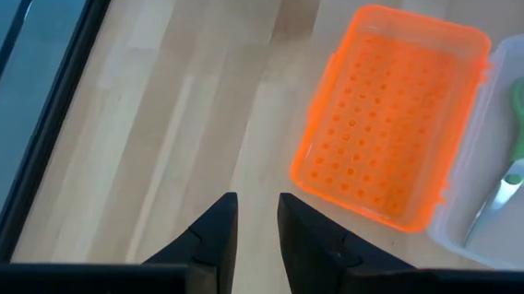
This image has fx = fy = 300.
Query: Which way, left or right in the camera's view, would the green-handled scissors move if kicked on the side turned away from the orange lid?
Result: Left
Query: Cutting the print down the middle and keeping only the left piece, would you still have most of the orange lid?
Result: No
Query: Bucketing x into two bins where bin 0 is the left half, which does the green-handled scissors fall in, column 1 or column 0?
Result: Column 1
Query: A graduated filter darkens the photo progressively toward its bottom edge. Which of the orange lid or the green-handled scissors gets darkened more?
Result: The green-handled scissors
